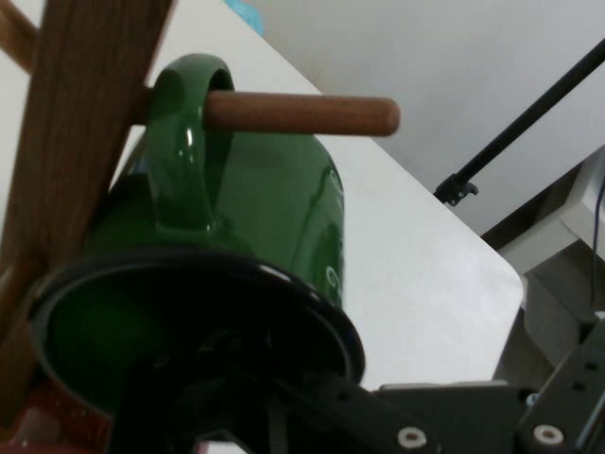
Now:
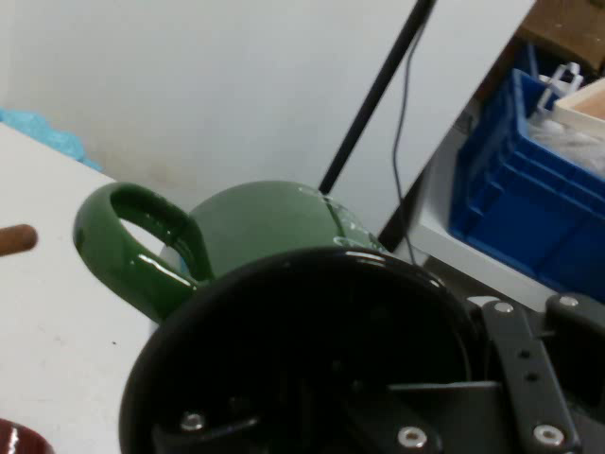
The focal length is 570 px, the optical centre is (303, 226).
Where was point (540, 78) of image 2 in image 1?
out of view
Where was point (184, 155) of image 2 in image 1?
[346, 61]
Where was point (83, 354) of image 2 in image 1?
hidden
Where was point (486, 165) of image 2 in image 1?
out of view
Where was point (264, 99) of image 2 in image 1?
[454, 19]
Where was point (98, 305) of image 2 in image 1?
hidden
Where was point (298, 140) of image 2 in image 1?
[476, 74]
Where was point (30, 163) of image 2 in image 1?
[220, 29]
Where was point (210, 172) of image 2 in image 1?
[366, 86]
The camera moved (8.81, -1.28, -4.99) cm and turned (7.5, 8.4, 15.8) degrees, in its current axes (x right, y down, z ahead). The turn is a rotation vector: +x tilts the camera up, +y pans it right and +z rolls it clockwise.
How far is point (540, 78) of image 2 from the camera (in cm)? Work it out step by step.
Same point in image 1: out of view, so can't triangulate
Depth by eye ≈ 135.9 cm
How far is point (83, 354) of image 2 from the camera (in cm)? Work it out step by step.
Same point in image 1: hidden, so can't triangulate
Depth by eye ≈ 49.8 cm
